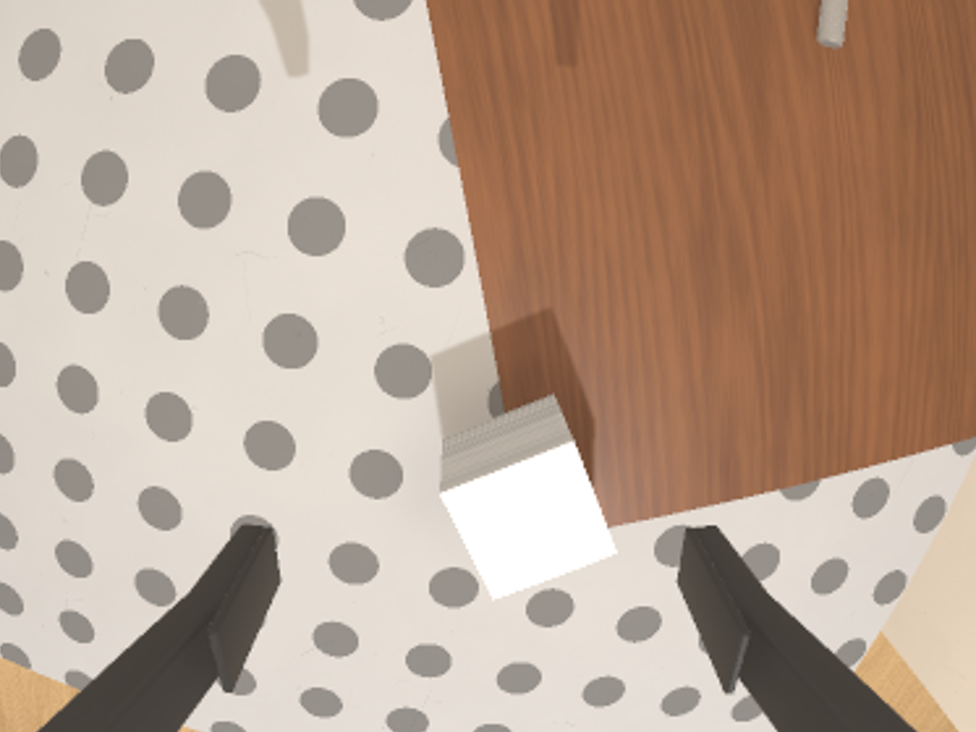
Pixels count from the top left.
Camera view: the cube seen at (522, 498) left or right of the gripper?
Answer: right
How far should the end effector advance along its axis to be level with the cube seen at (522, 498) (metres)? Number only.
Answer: 0.096
